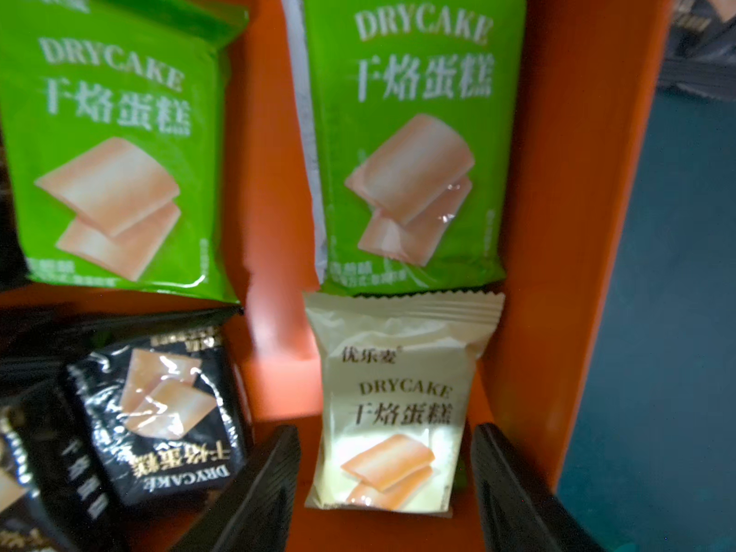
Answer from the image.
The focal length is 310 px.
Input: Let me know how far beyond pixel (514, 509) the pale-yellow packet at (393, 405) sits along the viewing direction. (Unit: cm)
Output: By about 2.6 centimetres.
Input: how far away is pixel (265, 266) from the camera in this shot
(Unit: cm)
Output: Roughly 10.6 centimetres.
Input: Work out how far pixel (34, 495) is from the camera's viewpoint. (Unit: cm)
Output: It's 8.2 centimetres away.
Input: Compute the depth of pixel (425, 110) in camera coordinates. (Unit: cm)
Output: Pixel (425, 110) sits about 6.8 centimetres away.
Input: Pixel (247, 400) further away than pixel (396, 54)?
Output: Yes.
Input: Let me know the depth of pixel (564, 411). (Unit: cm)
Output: The camera is 6.7 centimetres from pixel (564, 411).
